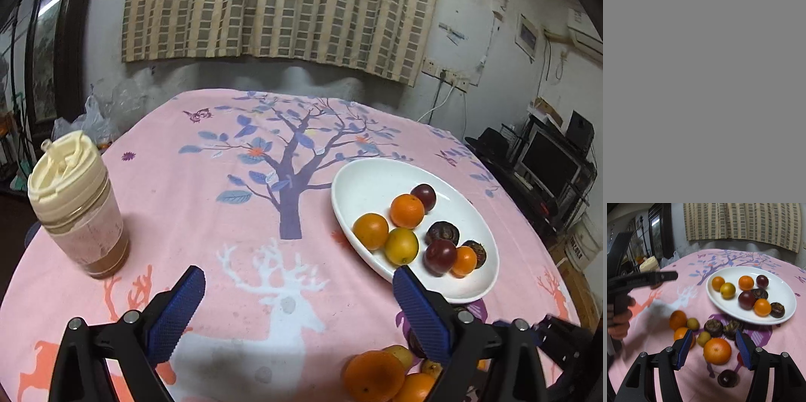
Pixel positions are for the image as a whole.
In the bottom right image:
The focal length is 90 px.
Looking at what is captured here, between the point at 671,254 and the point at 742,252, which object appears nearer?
the point at 742,252

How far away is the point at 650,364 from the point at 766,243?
1188 mm

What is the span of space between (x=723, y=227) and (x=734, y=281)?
0.82 metres

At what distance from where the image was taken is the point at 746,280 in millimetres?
232

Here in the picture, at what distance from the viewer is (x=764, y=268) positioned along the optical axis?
1.198 ft

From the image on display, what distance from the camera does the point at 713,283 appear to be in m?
0.24

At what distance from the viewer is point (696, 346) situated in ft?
0.52

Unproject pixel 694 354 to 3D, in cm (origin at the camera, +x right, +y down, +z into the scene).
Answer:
(-2.3, 9.1, 14.7)

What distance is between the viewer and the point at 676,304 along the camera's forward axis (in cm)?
25.4

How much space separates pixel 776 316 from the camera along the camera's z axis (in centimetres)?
15.9

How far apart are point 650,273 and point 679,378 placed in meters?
0.16

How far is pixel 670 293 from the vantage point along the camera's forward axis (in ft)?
0.98

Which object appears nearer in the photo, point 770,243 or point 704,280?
point 704,280

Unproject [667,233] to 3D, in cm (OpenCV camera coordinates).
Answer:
(-67.6, -115.2, 116.3)

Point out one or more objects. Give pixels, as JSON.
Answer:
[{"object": "desk", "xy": [798, 340]}]

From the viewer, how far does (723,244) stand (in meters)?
1.01

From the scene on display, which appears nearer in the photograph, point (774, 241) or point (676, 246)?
point (774, 241)

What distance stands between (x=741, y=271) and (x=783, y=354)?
31.4 centimetres
